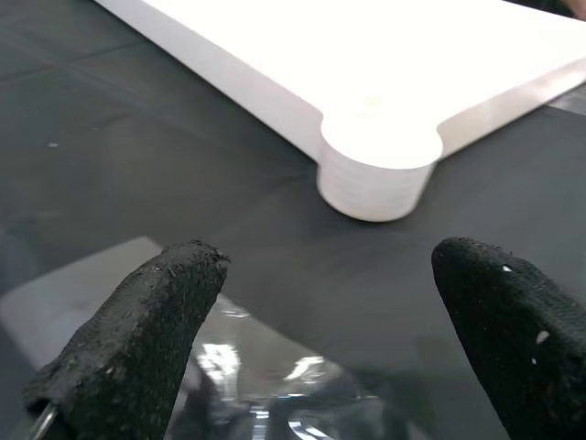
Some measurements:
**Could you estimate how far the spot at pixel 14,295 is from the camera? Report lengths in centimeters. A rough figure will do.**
~16 cm.

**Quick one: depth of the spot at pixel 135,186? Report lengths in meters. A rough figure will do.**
~0.21 m.

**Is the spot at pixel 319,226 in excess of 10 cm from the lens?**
Yep.

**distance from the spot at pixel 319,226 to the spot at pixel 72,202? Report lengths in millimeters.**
~133 mm.

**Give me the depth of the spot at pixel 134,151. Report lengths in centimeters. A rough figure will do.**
~24 cm.

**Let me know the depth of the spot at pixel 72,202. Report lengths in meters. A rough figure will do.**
~0.20 m.

